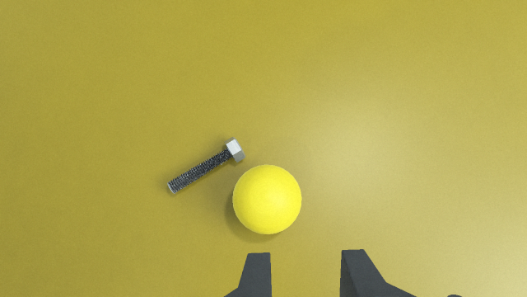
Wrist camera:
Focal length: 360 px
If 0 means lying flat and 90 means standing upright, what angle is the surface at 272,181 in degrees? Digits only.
25
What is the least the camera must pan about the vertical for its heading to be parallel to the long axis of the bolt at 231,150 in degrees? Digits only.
61
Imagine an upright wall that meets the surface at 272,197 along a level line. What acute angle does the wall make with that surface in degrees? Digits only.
81
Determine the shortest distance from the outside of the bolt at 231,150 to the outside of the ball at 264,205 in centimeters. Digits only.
1.5
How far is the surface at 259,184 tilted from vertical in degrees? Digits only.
68
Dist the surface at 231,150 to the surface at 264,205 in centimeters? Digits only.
5.4
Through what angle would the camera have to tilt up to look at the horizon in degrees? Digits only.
77
